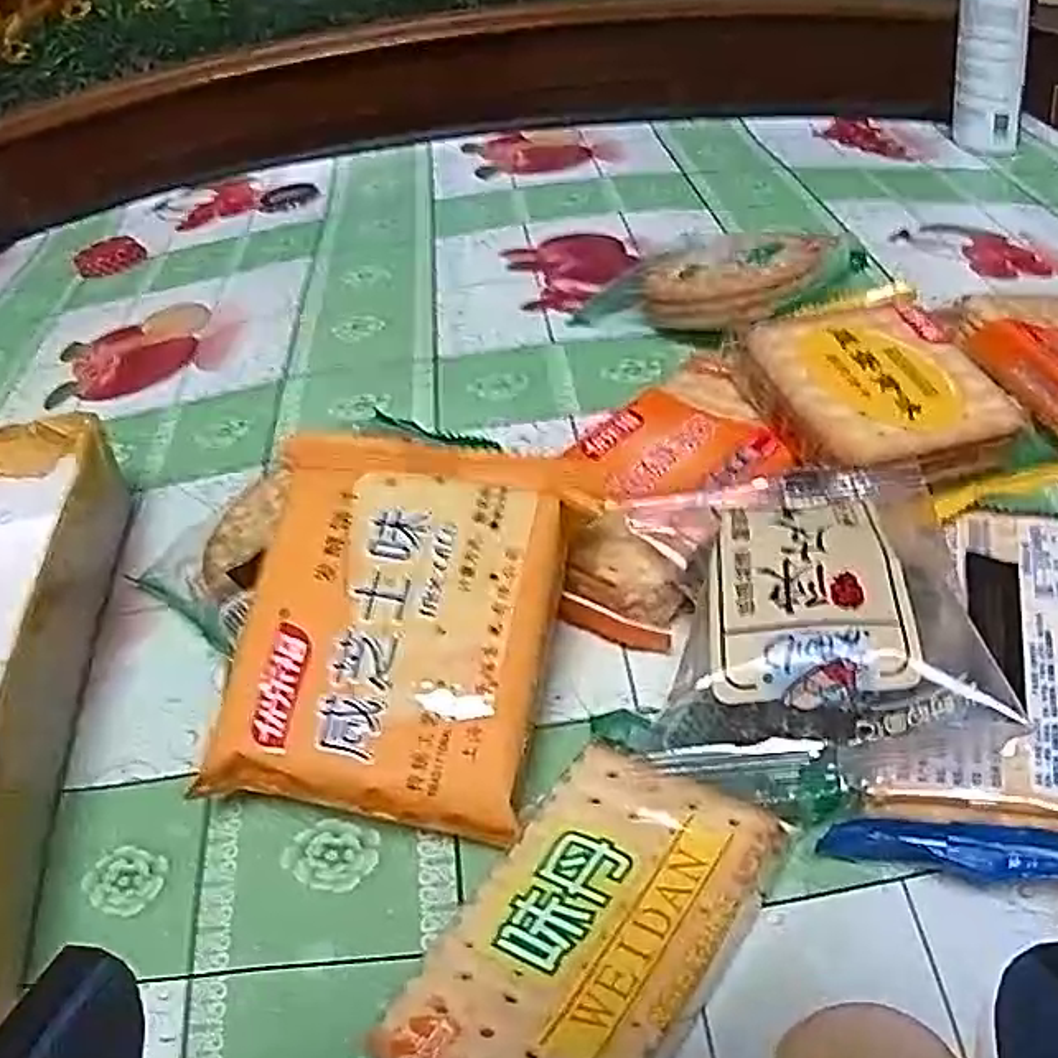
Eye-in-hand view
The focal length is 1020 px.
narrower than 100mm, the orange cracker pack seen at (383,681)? yes
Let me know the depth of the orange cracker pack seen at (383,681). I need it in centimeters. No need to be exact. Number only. 22
